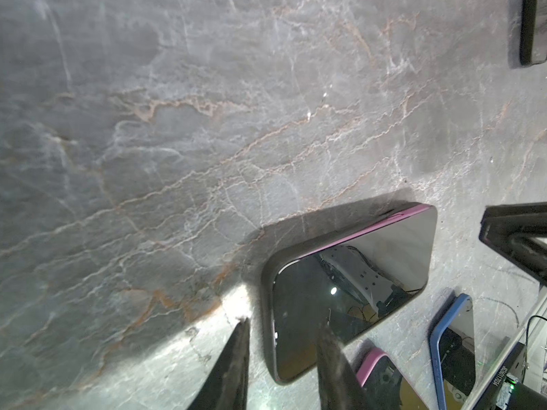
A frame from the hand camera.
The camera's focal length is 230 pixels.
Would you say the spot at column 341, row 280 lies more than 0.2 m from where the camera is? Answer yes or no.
no
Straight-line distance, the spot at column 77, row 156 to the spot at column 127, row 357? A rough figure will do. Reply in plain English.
They're about 0.08 m apart.
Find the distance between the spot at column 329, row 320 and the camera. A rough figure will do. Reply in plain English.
Somewhere near 0.13 m.
